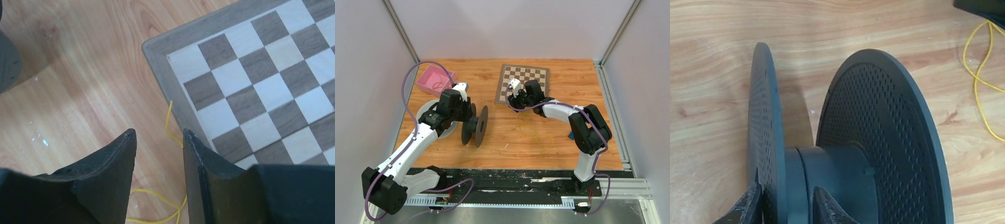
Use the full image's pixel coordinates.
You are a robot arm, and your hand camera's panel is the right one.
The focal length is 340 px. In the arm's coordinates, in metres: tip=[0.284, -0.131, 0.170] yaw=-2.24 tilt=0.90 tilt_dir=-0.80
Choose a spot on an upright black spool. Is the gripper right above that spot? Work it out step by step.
Upright black spool: pixel (890, 144)
Where the gripper would land: (760, 172)
Offset right in the picture ≈ 0.053 m
Offset up in the picture ≈ 0.024 m
Picture right, in the arm's axes = (cos(yaw), sin(yaw)) = (cos(-2.24), sin(-2.24)) = (-0.620, -0.784)
Picture up, in the arm's axes = (-sin(yaw), cos(yaw)) = (0.784, -0.620)
Move = offset right × picture right + offset up × picture up = 0.053 × (-0.620, -0.784) + 0.024 × (0.784, -0.620) = (-0.014, -0.056) m
Goal = tip + move = (0.284, -0.131) + (-0.014, -0.056) = (0.270, -0.187) m
Distance to move = √((-0.014)² + (-0.056)²) = 0.058 m
Lined up (within 0.02 m)? 0.058 ≥ 0.02, so no
